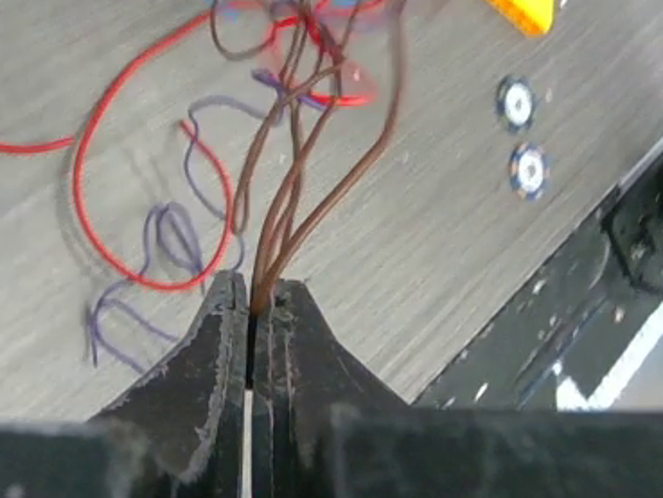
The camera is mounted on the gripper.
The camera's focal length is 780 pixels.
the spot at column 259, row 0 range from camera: 43.2cm
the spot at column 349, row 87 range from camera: 47.0cm
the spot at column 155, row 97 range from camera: 39.0cm
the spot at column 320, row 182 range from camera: 45.5cm
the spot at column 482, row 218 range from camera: 53.9cm
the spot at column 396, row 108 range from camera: 49.4cm
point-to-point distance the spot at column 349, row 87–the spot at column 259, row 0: 7.7cm
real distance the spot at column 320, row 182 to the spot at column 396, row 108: 8.0cm
